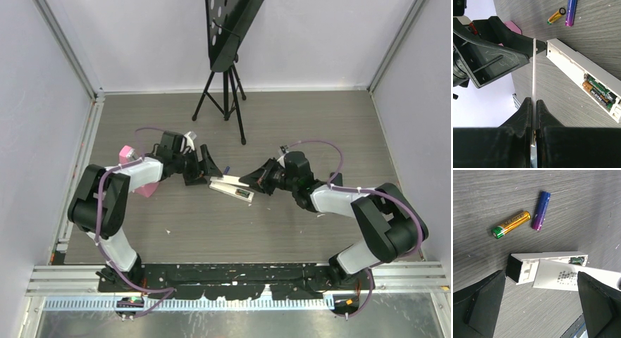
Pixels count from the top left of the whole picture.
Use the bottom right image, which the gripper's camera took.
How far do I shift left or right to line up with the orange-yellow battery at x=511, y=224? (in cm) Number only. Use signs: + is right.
-3
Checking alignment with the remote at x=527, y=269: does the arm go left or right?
left
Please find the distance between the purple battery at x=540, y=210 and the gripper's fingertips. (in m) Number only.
0.07
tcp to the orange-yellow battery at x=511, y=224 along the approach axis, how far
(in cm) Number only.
3
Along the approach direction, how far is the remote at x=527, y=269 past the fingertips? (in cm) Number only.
1
